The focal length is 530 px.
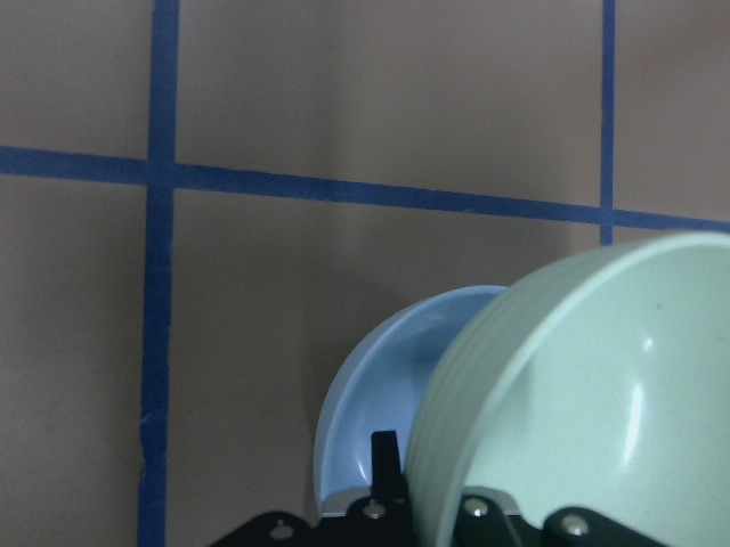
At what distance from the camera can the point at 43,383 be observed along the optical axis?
191 millimetres

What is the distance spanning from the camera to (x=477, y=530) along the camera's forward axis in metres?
0.106

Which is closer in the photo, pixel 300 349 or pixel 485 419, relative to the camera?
pixel 485 419

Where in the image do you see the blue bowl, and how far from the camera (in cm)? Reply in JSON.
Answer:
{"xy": [394, 389], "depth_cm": 23.4}

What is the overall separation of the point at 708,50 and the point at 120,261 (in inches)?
14.77

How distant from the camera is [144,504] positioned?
204 mm

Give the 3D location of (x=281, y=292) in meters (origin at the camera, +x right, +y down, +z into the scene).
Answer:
(-0.037, 0.007, 0.226)

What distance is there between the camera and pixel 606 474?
16.7 cm

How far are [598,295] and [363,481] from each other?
129 mm

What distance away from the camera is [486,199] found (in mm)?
270

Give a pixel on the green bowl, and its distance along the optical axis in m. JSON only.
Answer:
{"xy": [593, 399], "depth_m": 0.162}

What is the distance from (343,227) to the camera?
0.781ft

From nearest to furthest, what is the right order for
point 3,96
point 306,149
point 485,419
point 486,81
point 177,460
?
point 485,419
point 3,96
point 177,460
point 306,149
point 486,81

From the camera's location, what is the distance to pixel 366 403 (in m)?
0.224

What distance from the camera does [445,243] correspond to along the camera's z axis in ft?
0.855

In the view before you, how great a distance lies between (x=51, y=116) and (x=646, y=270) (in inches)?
8.03

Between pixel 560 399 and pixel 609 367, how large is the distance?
1.8 cm

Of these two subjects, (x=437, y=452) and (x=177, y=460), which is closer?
(x=437, y=452)

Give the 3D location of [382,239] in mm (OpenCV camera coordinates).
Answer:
(7, -17, 246)
